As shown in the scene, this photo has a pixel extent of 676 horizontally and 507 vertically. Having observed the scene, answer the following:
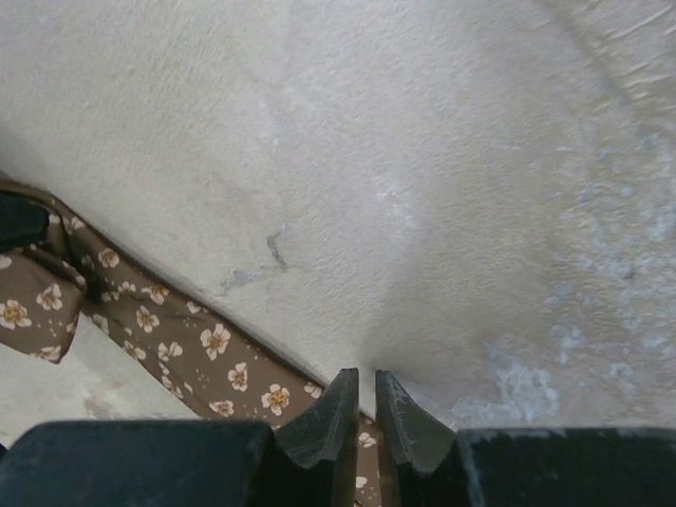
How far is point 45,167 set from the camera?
17.9cm

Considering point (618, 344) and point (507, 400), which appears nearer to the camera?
point (618, 344)

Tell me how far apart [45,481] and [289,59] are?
0.12m

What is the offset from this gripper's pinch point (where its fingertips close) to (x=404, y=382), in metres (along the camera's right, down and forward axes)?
(0.014, 0.007, 0.010)

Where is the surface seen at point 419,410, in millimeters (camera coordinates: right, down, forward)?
(18, 34, 98)

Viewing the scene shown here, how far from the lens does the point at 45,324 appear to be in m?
0.17

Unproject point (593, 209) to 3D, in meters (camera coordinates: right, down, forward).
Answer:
(0.065, -0.011, 0.111)

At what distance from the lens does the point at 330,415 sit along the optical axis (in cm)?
9.7

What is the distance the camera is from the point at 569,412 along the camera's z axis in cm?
13.6

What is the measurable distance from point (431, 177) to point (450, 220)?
1.3cm

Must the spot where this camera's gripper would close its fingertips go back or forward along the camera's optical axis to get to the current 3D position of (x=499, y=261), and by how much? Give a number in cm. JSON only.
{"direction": "back", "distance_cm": 1.9}

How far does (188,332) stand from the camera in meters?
0.17

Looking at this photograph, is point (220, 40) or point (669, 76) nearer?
point (669, 76)

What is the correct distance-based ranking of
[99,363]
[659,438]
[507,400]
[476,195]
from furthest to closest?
[99,363], [507,400], [476,195], [659,438]

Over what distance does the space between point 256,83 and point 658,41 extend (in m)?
0.10

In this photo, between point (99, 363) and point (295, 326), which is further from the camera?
point (99, 363)

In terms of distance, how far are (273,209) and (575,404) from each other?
0.11m

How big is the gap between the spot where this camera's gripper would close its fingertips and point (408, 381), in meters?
0.02

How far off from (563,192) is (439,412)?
3.36 inches

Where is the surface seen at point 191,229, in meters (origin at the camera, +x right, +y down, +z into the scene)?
(-0.051, -0.008, 0.164)

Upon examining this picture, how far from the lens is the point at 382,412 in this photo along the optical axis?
0.10 m

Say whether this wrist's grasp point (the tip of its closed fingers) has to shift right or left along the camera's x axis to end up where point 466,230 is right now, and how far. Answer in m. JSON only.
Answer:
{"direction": "right", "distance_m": 0.027}

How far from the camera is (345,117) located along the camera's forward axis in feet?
0.42

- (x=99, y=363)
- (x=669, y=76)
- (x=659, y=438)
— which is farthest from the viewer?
(x=99, y=363)

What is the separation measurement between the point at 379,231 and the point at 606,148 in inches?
2.50

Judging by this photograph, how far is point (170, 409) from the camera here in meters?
0.21

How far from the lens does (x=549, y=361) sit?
132 mm
